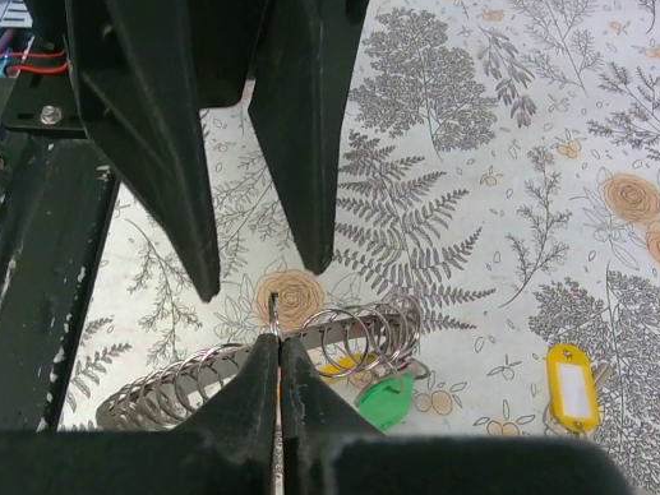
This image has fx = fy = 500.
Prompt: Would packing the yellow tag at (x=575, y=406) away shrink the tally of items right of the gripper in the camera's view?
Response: yes

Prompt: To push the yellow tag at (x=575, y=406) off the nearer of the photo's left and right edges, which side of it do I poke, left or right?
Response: left

